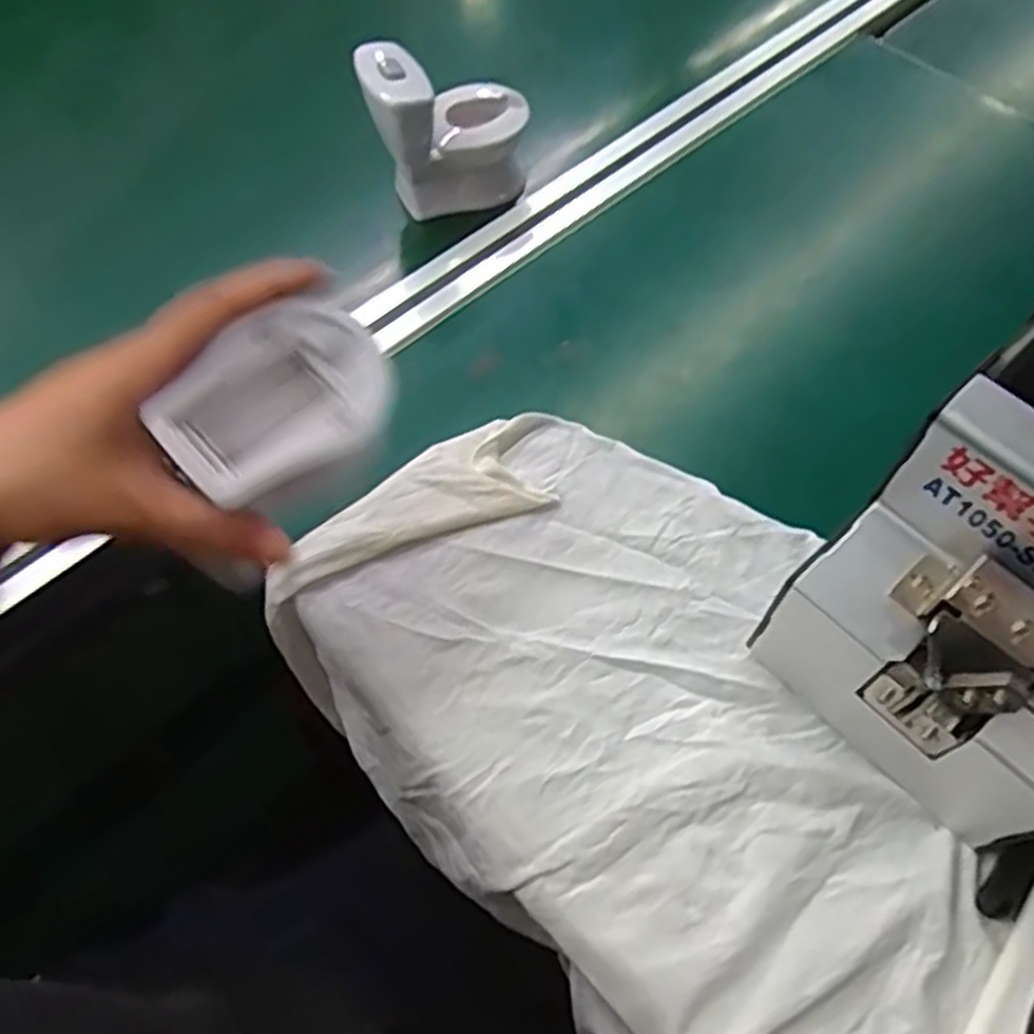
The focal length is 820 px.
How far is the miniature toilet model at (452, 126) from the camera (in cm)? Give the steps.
Edges: (412, 56), (413, 219)
Physical size: about 10.4 cm
Size in the image = sqrt((413 - 412)^2 + (219 - 56)^2) = 163 px
Distance from the camera = focal length * physical size / size in the image = 820 * 10.4 / 163 = 52.3 cm
